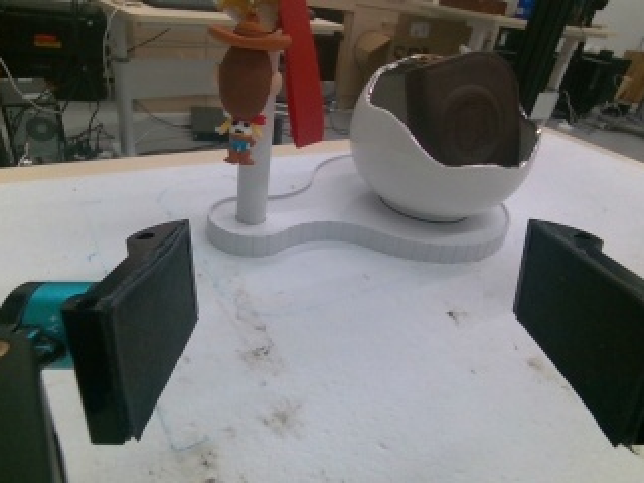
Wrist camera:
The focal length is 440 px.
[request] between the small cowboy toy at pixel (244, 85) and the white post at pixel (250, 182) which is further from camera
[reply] the white post
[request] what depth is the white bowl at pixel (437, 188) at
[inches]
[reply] 11.3 in
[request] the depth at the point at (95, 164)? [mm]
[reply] 380 mm
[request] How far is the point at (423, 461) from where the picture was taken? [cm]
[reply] 17.5 cm
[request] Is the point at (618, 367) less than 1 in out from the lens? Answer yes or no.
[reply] no
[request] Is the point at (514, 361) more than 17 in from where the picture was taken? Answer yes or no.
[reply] no
